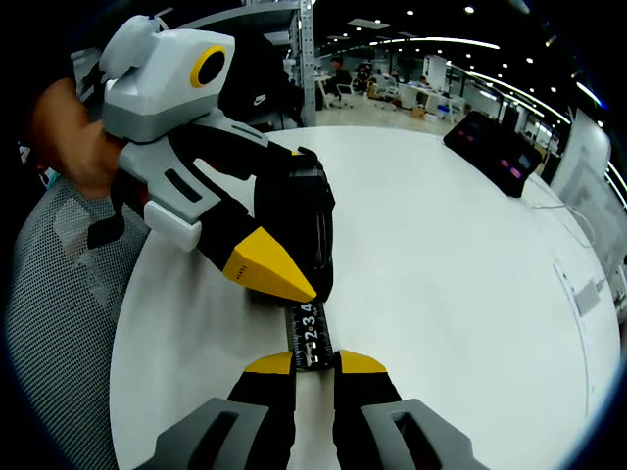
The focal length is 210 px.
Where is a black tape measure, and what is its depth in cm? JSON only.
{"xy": [308, 332], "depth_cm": 12.8}
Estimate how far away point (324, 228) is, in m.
0.123
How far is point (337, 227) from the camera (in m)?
0.198
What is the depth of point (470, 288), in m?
0.150
